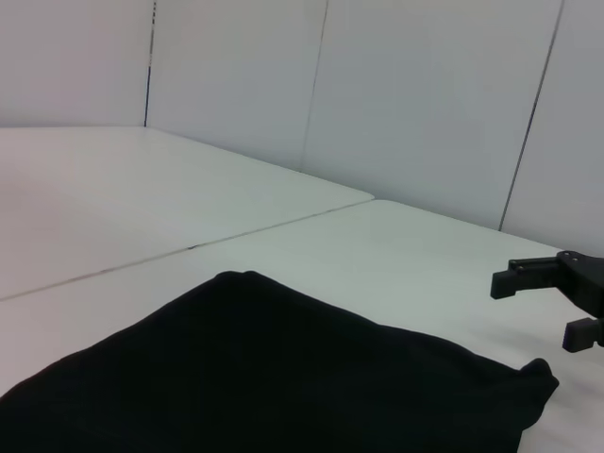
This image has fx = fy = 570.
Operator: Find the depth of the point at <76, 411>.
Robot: The camera is 30.5 cm from the point at <76, 411>.
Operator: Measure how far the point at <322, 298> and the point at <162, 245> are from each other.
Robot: Close to 17.4 cm.
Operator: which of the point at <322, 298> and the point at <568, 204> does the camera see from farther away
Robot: The point at <568, 204>.
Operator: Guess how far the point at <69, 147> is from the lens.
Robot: I'd say 91.4 cm.
